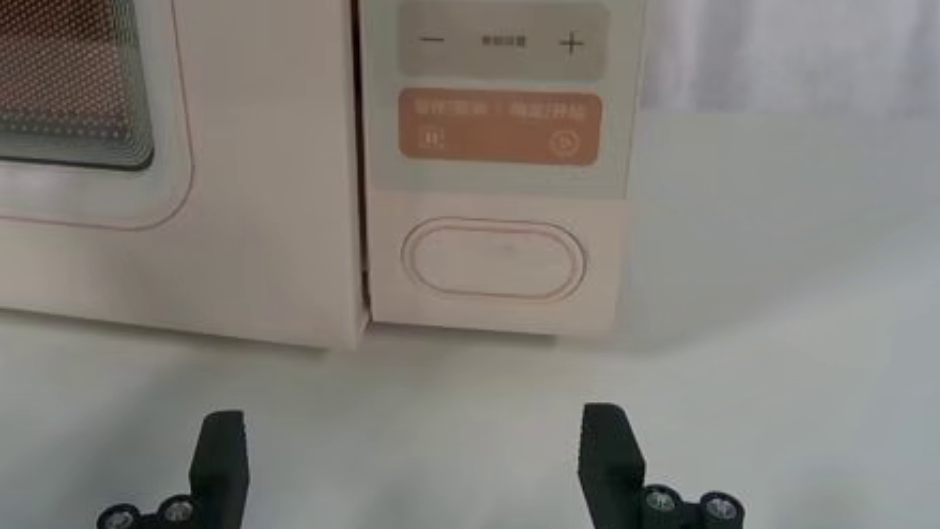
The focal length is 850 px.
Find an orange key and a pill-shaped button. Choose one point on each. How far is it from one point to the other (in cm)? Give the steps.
Orange key: at (502, 127), depth ~ 24.8 cm
Pill-shaped button: at (493, 264), depth ~ 26.9 cm
Offset across the image ~ 4.3 cm
Depth offset = 26.9 - 24.8 = 2.1 cm
Total distance = sqrt(offset across the image**2 + depth offset**2) = sqrt(4.3**2 + 2.1**2) = 4.8 cm
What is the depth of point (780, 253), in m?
0.345
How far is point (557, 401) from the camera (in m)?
0.271
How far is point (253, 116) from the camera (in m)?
0.261
